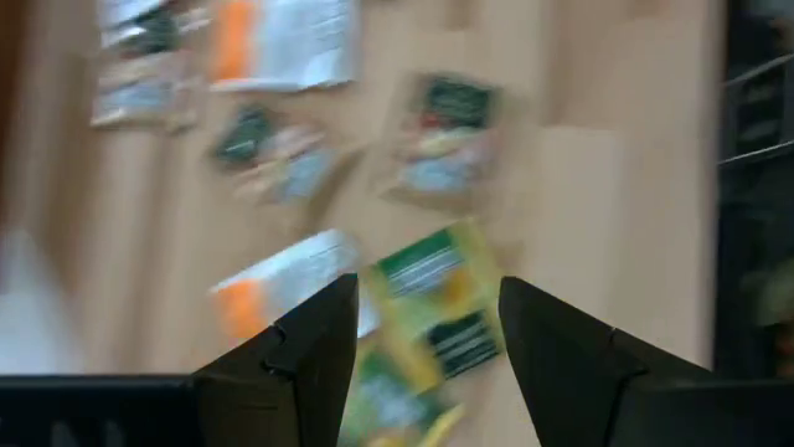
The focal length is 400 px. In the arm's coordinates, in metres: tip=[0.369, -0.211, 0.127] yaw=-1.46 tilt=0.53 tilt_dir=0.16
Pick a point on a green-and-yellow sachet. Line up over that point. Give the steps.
Green-and-yellow sachet: pixel (433, 309)
Spot straight below the gripper: (425, 298)
Gap right in the picture ≈ 0.004 m
Gap up in the picture ≈ -0.007 m
Picture right, in the arm's axes = (cos(yaw), sin(yaw)) = (cos(-1.46), sin(-1.46)) = (0.111, -0.994)
Picture up, in the arm's axes = (-sin(yaw), cos(yaw)) = (0.994, 0.111)
Move = gap right * picture right + gap up * picture up = 0.004 * (0.111, -0.994) + (-0.007) * (0.994, 0.111) = (-0.007, -0.005) m
Goal = tip + move = (0.369, -0.211) + (-0.007, -0.005) = (0.362, -0.216) m
Distance to move = sqrt((-0.007)^2 + (-0.005)^2) = 0.009 m
Lined up already (within 0.02 m)? 0.009 < 0.02, so yes
